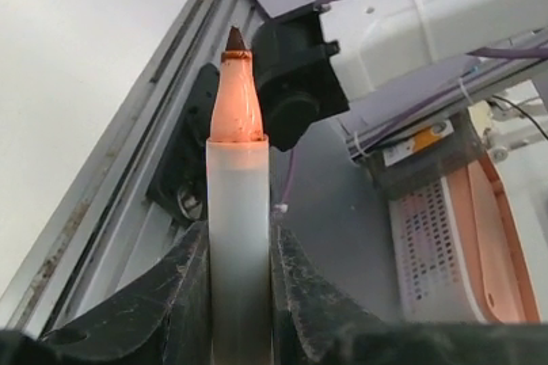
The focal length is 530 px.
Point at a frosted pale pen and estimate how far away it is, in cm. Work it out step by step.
Location: (238, 147)
Edge pixels: (210, 245), (269, 243)
Span in pixels = sqrt((269 - 210)^2 + (245 - 243)^2) = 59 px
True span ≈ 1.3 cm
Depth = focal length * true span / span in pixels = 530 * 1.3 / 59 = 11.7 cm
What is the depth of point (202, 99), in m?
0.499
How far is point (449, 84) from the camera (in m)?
0.742
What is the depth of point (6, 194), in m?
0.298
